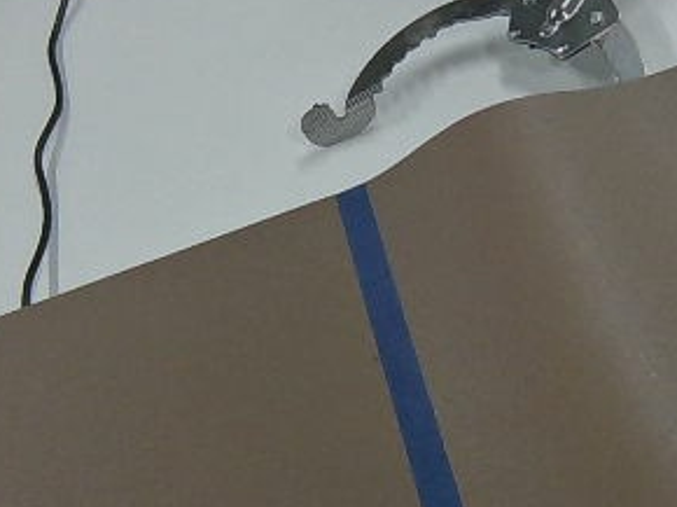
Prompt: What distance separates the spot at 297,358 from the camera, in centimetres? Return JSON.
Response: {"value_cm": 30.7}

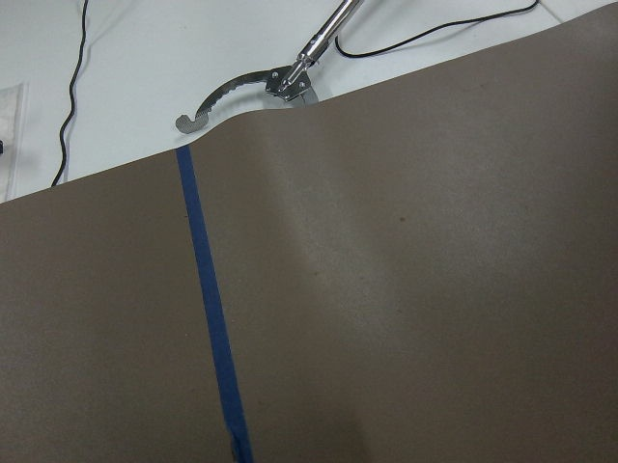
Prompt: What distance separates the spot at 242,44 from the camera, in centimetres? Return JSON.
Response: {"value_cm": 55.1}

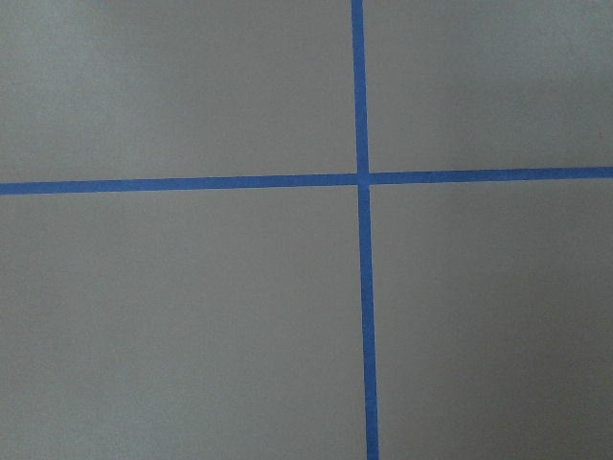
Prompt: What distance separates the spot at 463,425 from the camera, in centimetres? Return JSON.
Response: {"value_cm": 37.1}

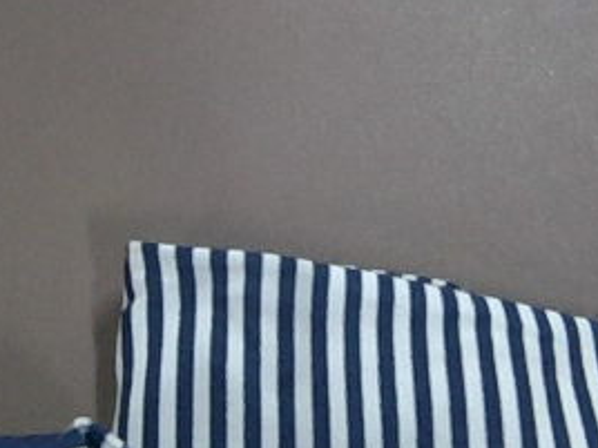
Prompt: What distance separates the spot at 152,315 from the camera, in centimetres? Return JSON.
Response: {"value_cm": 20.2}

